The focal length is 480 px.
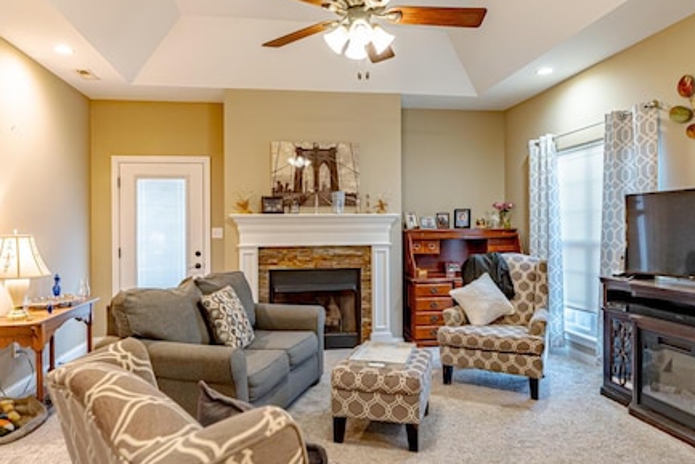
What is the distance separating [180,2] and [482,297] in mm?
3760

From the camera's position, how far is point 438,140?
6.10 m

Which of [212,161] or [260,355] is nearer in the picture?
[260,355]

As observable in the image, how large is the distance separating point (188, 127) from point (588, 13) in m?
4.10

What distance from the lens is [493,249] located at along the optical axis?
577cm

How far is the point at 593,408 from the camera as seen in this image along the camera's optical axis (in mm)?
3580

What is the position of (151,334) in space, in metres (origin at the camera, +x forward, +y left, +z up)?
(2.85, 1.19, -0.62)

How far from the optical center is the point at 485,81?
5.20 meters

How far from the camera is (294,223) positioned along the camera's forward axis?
514 cm

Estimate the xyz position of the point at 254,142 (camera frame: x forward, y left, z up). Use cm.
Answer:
(518, 102, 98)

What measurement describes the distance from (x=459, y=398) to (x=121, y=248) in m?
3.98

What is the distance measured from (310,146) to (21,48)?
275cm

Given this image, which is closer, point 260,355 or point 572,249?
point 260,355

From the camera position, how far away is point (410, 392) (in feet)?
9.15

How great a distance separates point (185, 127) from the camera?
5.51 m

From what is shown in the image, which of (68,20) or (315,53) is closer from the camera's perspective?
(68,20)

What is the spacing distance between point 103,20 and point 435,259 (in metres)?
4.16

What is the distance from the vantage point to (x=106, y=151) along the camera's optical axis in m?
5.34

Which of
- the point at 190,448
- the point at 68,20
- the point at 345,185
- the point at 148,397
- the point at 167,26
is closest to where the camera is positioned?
the point at 190,448

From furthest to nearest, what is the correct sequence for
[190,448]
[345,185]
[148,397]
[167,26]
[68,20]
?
[345,185] → [167,26] → [68,20] → [148,397] → [190,448]

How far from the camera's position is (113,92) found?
504cm

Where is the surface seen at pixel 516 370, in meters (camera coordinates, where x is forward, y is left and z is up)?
(3.73, -1.26, -1.04)

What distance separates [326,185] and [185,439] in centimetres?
464
